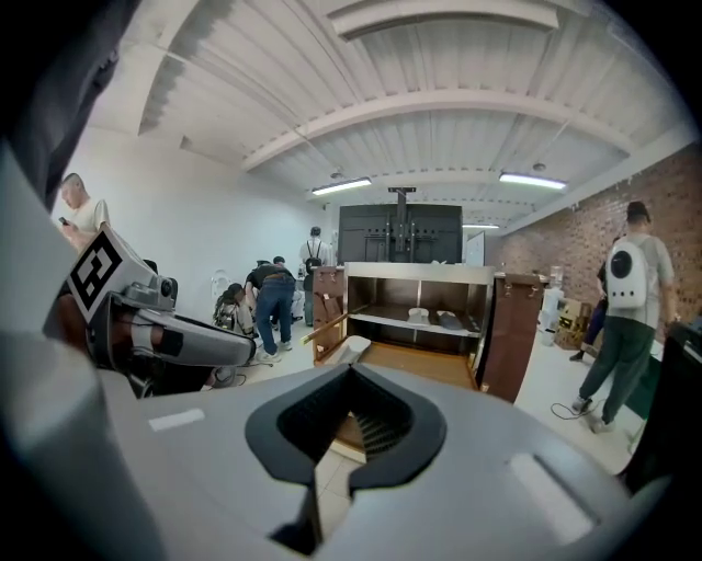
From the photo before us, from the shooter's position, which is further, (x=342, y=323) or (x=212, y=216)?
(x=212, y=216)

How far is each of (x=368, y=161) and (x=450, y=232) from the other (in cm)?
213.3

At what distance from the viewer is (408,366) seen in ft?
2.122

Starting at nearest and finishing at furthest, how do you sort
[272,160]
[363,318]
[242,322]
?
1. [363,318]
2. [242,322]
3. [272,160]

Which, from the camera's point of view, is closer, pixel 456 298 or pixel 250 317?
pixel 456 298

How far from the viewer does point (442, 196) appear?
3540 mm

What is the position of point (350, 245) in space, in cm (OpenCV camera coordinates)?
(-2.1, -34.6, 161.6)

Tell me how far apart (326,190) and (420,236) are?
215.4 cm

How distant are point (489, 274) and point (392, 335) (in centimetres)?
86.2

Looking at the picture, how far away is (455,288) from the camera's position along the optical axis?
1.023m

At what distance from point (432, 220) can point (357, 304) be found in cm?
104.4

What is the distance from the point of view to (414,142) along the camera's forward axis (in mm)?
1972

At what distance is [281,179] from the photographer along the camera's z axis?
2.955m

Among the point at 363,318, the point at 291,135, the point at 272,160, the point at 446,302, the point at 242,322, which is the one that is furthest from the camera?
the point at 272,160

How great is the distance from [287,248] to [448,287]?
10.041 ft

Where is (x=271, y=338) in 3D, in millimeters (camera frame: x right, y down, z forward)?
(-932, 658, 1743)

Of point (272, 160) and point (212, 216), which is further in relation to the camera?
point (272, 160)

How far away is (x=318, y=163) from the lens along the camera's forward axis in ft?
8.435

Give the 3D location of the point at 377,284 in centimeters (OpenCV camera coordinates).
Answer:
(20.1, 2.7, 131.1)

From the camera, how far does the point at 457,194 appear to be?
3334mm

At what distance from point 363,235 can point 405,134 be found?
173.7 centimetres

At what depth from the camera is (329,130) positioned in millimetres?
1584

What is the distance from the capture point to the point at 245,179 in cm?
227.7
